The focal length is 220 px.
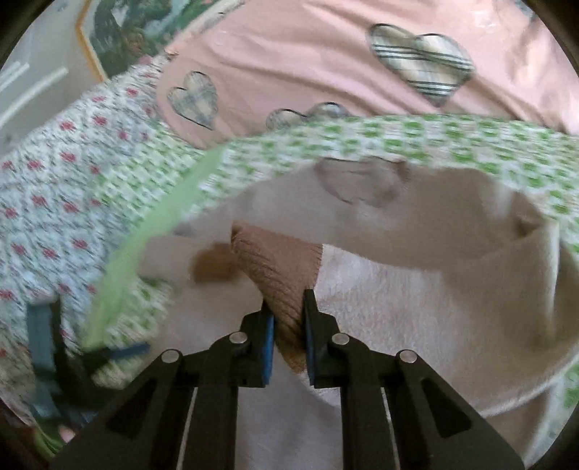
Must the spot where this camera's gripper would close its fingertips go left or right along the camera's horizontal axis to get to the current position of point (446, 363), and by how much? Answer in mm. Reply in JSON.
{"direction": "right", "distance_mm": 130}

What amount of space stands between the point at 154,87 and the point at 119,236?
0.554m

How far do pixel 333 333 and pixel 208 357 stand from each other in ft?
0.151

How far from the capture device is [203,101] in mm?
516

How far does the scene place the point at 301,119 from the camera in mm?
463

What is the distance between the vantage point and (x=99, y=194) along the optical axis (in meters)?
0.507

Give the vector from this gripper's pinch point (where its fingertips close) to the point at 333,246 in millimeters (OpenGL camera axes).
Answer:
(54, 29, -136)

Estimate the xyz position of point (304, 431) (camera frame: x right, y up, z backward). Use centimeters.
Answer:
(1.4, -16.0, -13.5)

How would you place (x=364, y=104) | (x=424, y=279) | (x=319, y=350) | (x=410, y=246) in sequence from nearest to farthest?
(x=319, y=350) < (x=424, y=279) < (x=410, y=246) < (x=364, y=104)

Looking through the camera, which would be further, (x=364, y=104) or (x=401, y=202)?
(x=364, y=104)

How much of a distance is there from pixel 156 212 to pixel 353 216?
582 mm

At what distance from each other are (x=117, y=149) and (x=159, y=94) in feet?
0.798

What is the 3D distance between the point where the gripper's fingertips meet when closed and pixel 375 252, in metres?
0.142

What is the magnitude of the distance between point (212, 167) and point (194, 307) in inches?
17.98

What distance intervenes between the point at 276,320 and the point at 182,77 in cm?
72.3

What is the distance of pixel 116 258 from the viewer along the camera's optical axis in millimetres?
518

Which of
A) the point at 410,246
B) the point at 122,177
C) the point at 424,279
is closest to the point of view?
the point at 424,279

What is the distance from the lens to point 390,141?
1.139 feet

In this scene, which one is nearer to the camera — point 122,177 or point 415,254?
point 415,254

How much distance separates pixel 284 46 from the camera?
1.096ft

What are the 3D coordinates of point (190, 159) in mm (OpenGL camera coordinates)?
(-320, 265, -659)

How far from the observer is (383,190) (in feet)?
0.947

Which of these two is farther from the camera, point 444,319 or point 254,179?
point 254,179

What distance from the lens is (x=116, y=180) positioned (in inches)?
21.27

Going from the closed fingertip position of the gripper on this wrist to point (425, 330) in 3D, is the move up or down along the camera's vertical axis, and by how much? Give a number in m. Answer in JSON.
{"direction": "down", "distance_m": 0.044}

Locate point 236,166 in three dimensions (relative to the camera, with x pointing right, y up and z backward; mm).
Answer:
(-128, 182, -529)

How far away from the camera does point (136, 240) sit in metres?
0.532
